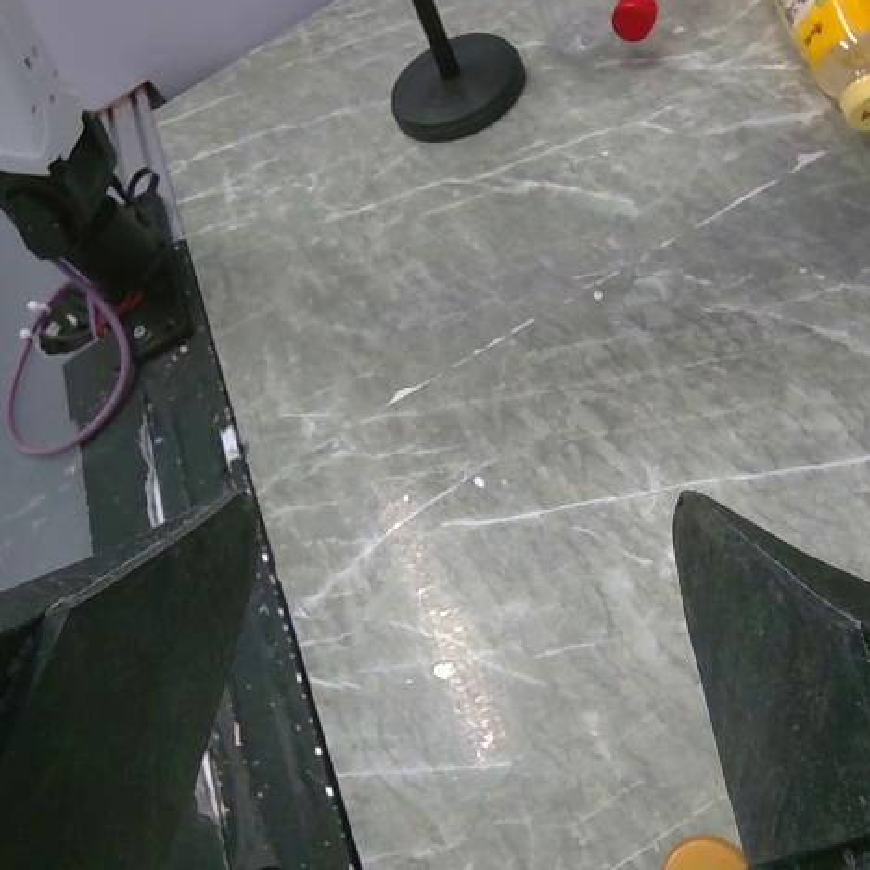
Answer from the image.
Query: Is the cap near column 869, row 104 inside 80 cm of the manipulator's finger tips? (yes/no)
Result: yes
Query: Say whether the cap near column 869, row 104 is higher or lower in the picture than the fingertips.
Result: higher
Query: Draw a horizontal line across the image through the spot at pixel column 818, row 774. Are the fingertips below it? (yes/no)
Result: no
